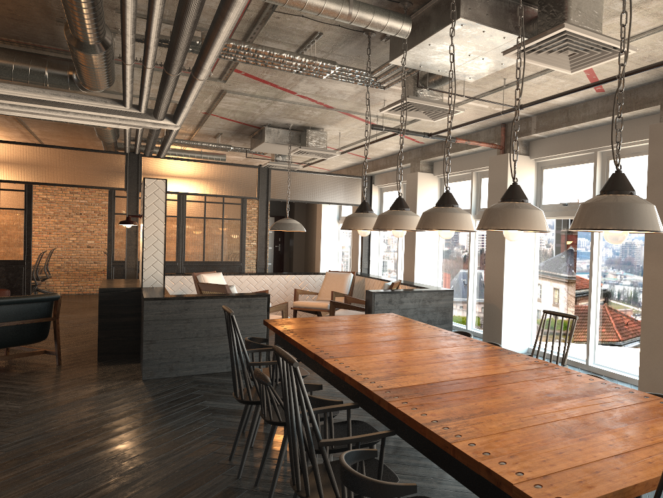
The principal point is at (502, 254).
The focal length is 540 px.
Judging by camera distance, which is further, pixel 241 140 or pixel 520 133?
pixel 241 140

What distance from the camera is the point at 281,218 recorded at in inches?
667

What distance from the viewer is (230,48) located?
13.4ft

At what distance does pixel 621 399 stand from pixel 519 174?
5032 millimetres

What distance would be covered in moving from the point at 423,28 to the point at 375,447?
272 centimetres

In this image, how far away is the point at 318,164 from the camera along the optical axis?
12.1m

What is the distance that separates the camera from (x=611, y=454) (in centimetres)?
184

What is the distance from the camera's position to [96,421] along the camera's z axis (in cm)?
419

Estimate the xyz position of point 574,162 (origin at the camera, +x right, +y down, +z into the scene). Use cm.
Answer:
(92, -117, 685)

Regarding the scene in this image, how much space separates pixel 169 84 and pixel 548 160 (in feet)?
14.3

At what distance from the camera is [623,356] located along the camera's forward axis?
612cm

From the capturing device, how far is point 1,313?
5.42 metres

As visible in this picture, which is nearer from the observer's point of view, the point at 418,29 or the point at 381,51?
the point at 418,29

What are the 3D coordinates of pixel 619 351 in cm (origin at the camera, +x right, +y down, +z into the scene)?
(135, 111, 616)

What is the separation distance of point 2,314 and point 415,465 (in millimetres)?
4898

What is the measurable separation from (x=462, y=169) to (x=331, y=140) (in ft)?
7.48

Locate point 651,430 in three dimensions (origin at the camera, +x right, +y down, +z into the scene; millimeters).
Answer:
(581, 683, 2089)

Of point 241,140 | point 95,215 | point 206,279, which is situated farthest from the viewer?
point 95,215

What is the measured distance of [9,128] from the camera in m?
8.94

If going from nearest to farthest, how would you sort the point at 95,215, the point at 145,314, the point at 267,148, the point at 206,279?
the point at 145,314 < the point at 206,279 < the point at 267,148 < the point at 95,215

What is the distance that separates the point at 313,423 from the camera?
207 centimetres

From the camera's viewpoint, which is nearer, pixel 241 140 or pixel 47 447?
pixel 47 447

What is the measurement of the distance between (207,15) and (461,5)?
2058mm
